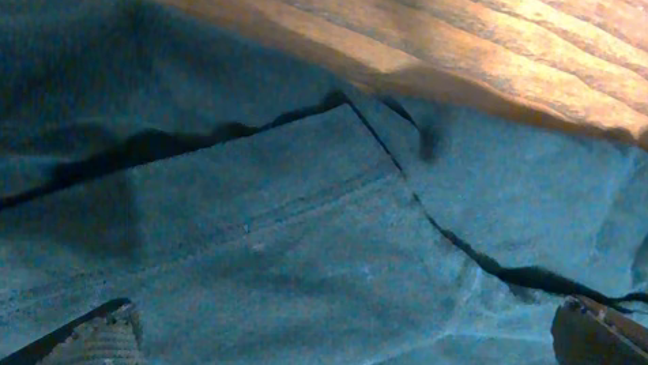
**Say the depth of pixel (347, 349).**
145 mm

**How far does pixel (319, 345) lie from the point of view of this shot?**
142 mm

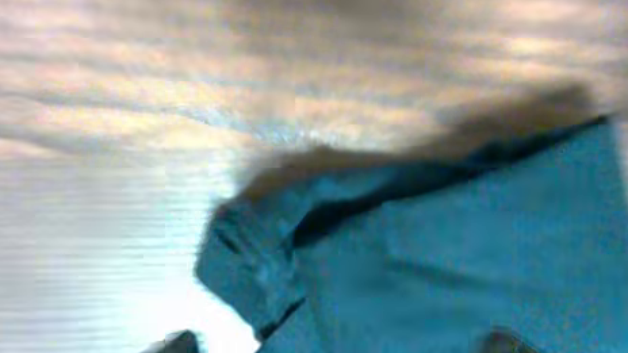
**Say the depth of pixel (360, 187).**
203 mm

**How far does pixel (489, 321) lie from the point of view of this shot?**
209 mm

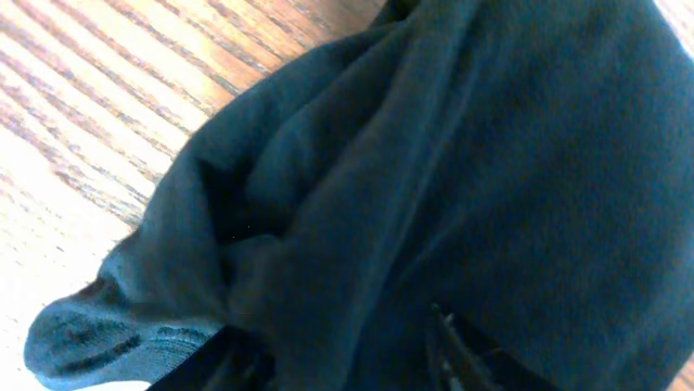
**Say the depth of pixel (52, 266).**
104 mm

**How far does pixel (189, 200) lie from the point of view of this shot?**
88 mm

